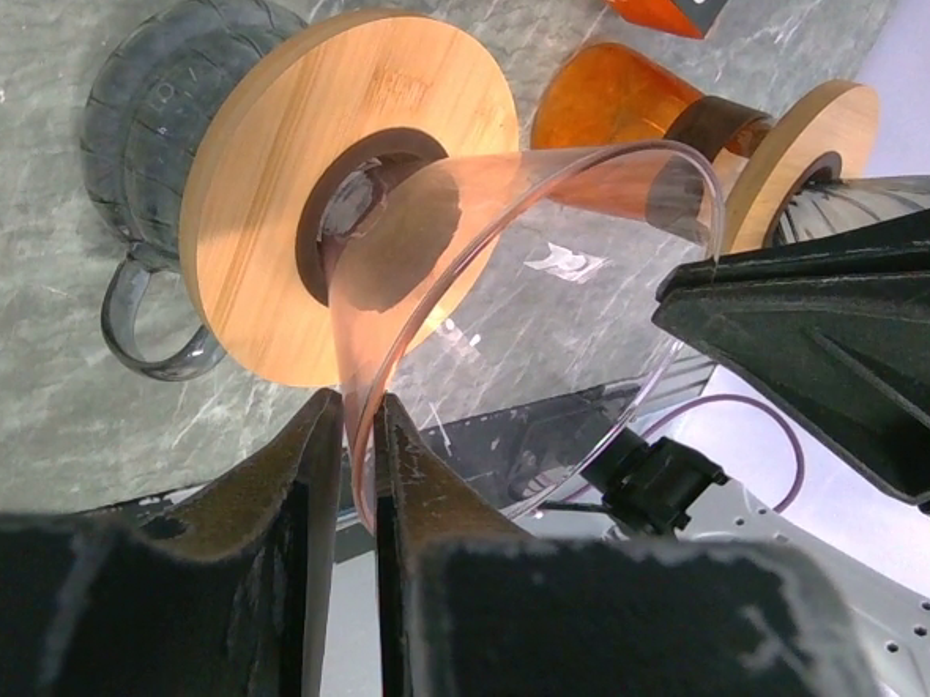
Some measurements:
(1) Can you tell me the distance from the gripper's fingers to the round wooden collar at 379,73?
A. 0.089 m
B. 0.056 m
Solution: A
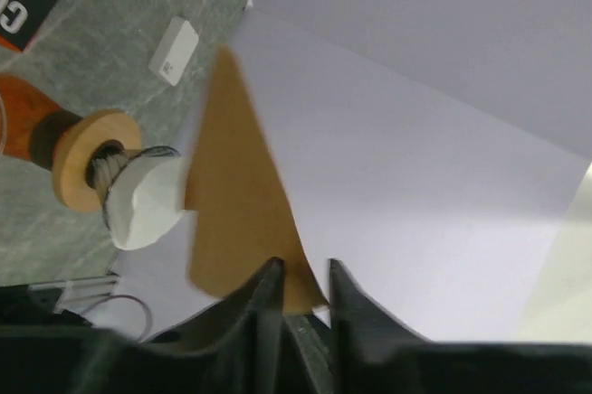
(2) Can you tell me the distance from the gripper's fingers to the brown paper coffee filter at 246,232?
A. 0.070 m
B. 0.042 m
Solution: B
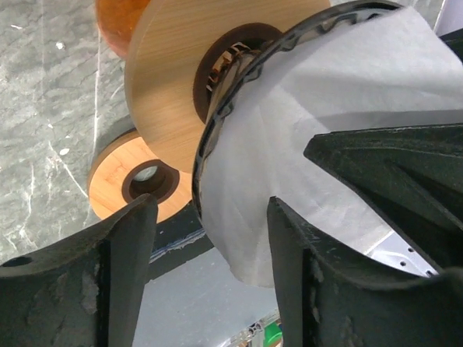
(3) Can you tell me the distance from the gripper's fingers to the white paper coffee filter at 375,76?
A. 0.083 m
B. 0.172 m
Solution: A
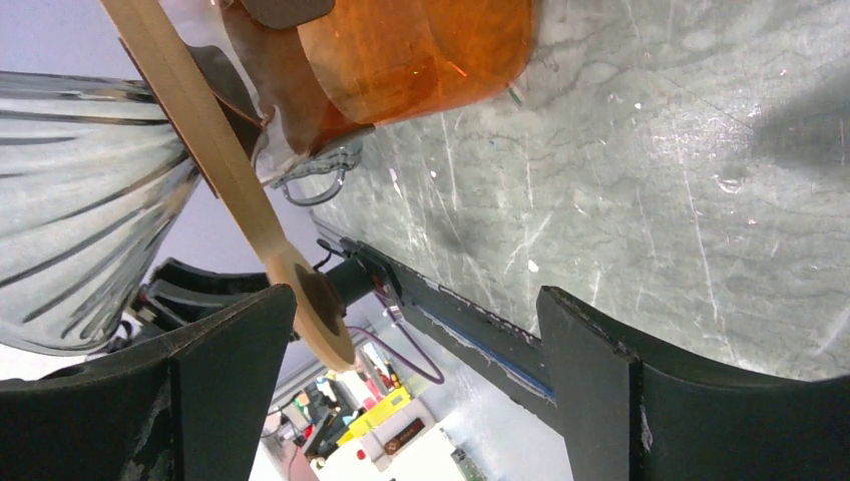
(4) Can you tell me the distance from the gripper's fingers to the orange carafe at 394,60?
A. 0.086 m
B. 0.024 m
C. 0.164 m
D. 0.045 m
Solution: A
